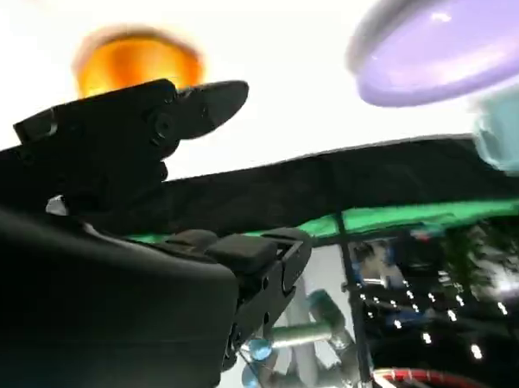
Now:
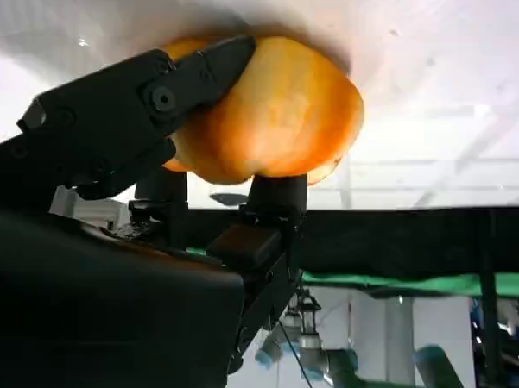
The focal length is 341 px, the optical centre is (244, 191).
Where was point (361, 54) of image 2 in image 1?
[214, 50]
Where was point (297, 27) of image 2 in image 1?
[180, 36]
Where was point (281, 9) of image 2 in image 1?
[172, 28]
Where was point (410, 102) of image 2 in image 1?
[246, 75]
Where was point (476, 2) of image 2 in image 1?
[256, 26]
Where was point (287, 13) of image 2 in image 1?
[175, 30]
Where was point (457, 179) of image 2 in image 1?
[292, 130]
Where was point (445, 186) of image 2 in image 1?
[287, 137]
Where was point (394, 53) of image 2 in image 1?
[229, 48]
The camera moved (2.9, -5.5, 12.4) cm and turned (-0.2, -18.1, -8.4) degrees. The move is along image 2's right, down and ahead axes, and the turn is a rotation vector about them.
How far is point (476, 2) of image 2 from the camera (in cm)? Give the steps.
Match in image 1: (256, 26)
Lens distortion: small
Without the rotation = (256, 26) rotated by (0.2, 18.1, 8.4) degrees = (396, 24)
Disparity in x = 396 - 476 = -80 px
Pixels from centre = 396 - 244 = 152 px
Depth = (focal length * move right - pixels from centre * move ahead) / disparity = (341 * 2.9 - 152 * 12.4) / (-80) = (988.9 - 1884.8) / (-80) = -895.9 / (-80) = 11.2 cm
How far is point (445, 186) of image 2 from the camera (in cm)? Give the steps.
Match in image 1: (287, 137)
Lens distortion: small
Without the rotation = (287, 137) rotated by (0.2, 18.1, 8.4) degrees = (413, 146)
Disparity in y = 146 - 186 = -40 px
Pixels from centre = 146 - 191 = -45 px
Depth = (focal length * move down - pixels from centre * move ahead) / disparity = (341 * (-5.5) - (-45) * 12.4) / (-40) = (-1875.5 - (-558)) / (-40) = -1317.5 / (-40) = 32.9 cm
